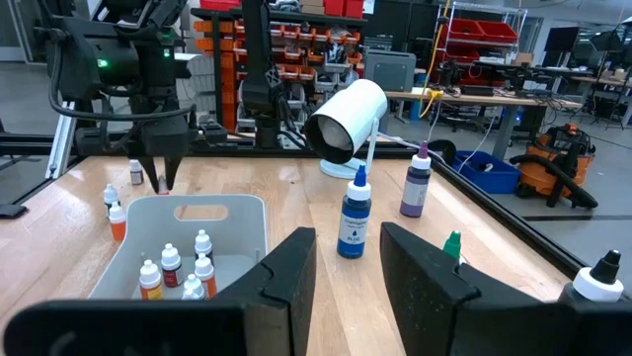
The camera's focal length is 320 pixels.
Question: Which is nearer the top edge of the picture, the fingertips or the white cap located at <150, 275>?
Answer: the fingertips

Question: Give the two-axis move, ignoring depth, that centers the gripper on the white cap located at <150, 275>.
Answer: left by 16.2 cm and down by 12.7 cm

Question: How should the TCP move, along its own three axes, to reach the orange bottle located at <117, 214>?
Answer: left by 24.7 cm, down by 11.3 cm and forward by 23.8 cm

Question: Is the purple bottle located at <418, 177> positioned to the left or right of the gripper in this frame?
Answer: right

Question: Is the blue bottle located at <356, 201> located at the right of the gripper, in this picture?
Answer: yep

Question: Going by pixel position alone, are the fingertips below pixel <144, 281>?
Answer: nope

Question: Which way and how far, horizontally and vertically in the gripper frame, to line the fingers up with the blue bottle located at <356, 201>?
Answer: right by 3.2 cm and down by 9.2 cm

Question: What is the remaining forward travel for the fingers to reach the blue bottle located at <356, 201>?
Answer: about 22.8 cm

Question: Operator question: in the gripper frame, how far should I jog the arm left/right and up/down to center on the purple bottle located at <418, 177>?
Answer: right by 13.1 cm and down by 10.2 cm

